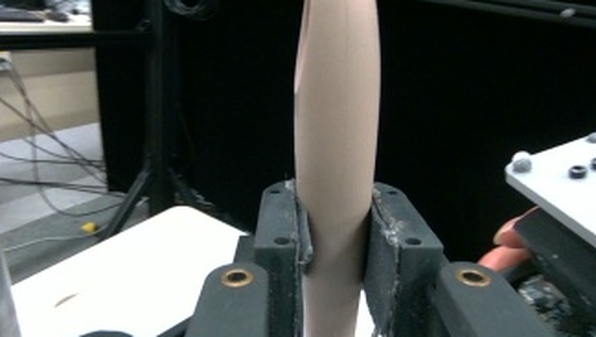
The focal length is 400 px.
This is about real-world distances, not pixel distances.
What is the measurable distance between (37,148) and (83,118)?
2.184 feet

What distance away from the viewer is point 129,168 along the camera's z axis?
1.58 m

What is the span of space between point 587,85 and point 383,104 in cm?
47.4

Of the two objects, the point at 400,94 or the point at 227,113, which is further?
the point at 227,113

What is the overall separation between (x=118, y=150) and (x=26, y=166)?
86.4 centimetres

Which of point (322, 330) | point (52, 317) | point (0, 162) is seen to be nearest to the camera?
point (322, 330)

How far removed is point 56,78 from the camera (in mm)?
1582

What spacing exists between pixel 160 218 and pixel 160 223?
0.02 metres

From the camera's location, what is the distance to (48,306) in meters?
0.44

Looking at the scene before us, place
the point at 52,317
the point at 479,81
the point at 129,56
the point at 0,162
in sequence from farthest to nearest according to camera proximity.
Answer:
the point at 0,162 > the point at 129,56 > the point at 479,81 > the point at 52,317

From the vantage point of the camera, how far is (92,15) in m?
1.24

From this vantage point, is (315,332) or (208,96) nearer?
(315,332)

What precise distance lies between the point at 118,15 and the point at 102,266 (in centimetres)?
103.6

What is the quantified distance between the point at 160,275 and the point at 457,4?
899 millimetres

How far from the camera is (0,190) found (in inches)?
71.27

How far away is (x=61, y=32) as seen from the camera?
1.11m

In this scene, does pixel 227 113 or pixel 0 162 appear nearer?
pixel 227 113

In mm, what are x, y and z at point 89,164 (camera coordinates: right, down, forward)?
(-1101, -18, 2100)

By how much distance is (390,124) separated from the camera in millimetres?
1144

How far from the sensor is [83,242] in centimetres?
154.1

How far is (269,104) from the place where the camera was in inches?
51.74

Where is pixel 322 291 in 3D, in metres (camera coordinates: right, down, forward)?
(0.006, 0.032, 0.101)

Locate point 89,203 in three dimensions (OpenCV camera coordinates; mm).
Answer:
(-945, 159, 1793)
